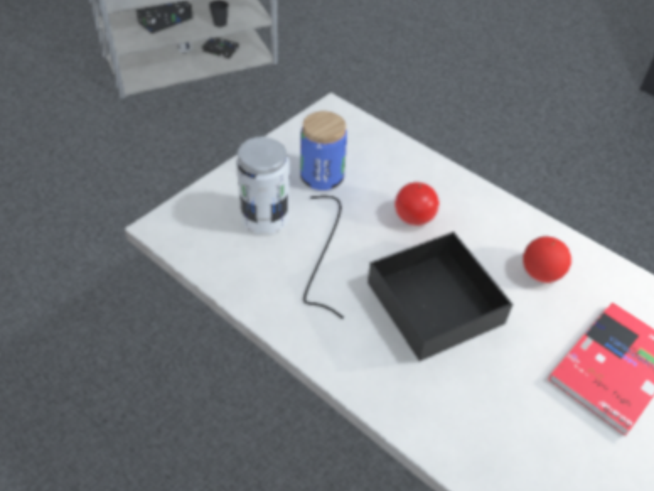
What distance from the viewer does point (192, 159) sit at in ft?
7.442

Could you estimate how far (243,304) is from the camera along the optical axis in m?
1.078

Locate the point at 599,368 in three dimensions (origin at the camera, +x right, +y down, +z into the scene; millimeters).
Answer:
(398, 178, 1003)

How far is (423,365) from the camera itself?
3.339ft

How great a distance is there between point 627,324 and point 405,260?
0.354 m

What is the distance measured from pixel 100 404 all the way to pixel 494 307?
1.053m

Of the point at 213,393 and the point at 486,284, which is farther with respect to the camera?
the point at 213,393

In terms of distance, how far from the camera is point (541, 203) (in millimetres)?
2189

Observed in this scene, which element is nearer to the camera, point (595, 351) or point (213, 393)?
point (595, 351)

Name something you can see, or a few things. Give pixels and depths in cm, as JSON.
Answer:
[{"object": "bin", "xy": [439, 294], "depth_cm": 109.9}, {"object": "book", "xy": [617, 366], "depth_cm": 100.6}, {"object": "jar", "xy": [322, 151], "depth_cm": 116.8}]

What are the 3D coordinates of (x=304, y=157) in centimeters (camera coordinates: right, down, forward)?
(-3.8, -15.5, 120.3)

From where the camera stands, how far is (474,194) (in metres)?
1.254

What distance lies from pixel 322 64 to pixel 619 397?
76.78 inches

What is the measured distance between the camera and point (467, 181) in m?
1.277

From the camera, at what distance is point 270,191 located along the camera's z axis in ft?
3.586

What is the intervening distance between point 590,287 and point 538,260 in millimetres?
115

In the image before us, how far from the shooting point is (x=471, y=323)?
1007mm
